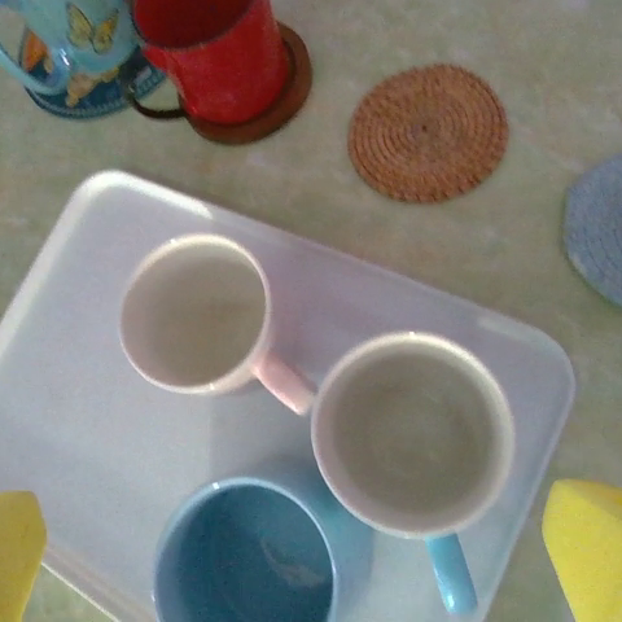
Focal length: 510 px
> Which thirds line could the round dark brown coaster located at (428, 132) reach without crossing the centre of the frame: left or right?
Right.
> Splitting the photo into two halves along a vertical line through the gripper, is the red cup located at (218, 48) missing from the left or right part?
Right.
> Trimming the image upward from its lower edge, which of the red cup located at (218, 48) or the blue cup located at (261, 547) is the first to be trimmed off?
The blue cup.
